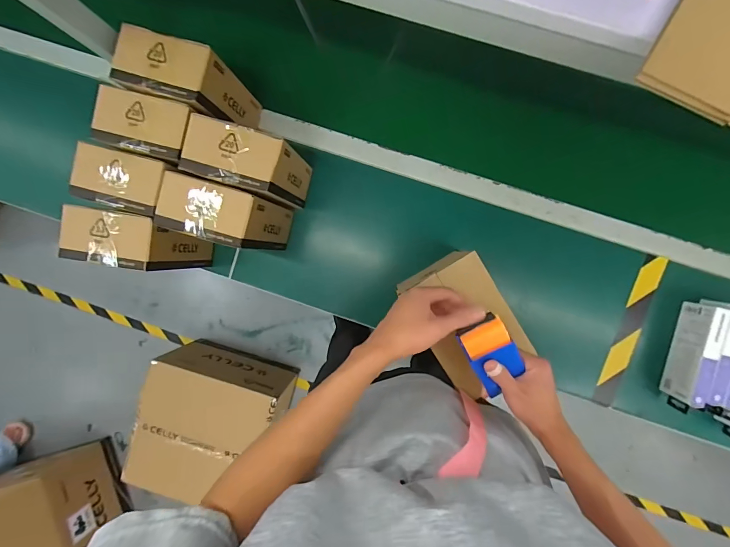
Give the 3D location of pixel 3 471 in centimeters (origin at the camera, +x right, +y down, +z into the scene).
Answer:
(-166.2, 91.2, 168.3)

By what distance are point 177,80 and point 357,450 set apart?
1.815 ft

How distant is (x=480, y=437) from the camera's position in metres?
0.420

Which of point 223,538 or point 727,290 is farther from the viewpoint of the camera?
point 727,290

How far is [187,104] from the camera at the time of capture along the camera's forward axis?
529 millimetres

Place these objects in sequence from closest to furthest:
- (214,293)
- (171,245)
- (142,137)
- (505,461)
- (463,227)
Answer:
(505,461)
(142,137)
(171,245)
(463,227)
(214,293)

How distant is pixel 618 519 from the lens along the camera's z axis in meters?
0.391

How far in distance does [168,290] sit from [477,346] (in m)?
1.556

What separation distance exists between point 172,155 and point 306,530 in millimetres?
509

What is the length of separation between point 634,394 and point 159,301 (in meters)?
1.726

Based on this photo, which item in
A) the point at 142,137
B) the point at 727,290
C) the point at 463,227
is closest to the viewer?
the point at 142,137

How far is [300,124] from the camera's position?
0.723 meters

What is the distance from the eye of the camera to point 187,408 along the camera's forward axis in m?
1.302

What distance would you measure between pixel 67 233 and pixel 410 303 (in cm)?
52.8

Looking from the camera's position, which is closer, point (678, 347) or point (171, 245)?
point (171, 245)

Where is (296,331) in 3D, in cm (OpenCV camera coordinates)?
(-28.6, 24.4, 152.9)

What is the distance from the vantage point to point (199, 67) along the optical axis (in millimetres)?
523

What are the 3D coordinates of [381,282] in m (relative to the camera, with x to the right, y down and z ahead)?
(0.046, 0.026, 1.039)

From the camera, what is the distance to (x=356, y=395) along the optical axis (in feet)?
1.319

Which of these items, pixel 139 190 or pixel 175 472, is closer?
pixel 139 190

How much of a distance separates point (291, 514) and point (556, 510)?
0.207m

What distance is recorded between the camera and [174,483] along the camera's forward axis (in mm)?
1345

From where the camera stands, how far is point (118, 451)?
169.6cm
